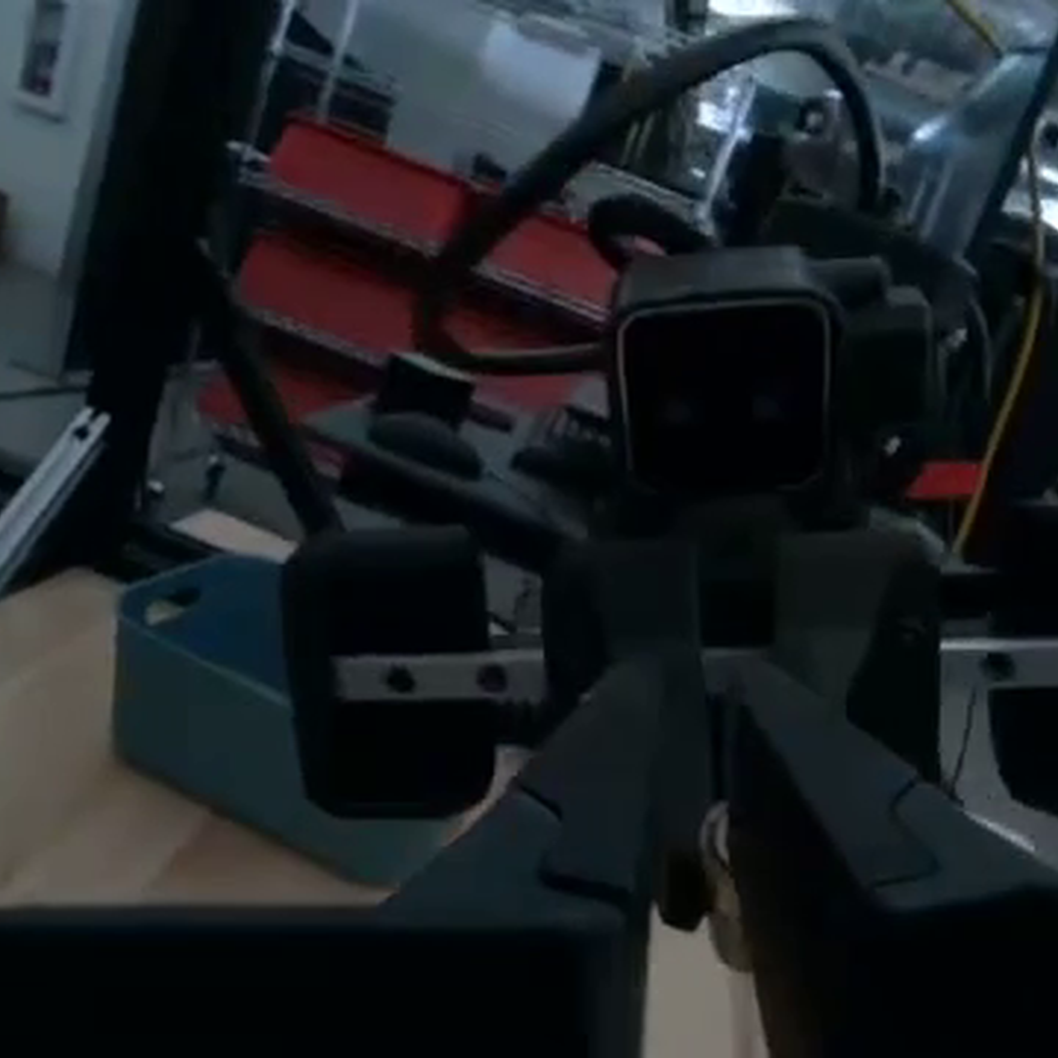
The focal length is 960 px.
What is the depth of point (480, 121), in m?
3.82
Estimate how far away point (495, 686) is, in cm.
20.2
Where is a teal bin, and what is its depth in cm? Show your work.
Location: (201, 689)
Edge pixels: (145, 582), (345, 877)
Size in the image = sqrt((345 - 145)^2 + (877 - 582)^2) = 356 px
Actual size ≈ 18.3 cm
Depth = focal length * actual size / size in the image = 960 * 18.3 / 356 = 49.3 cm
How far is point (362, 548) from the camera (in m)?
0.20
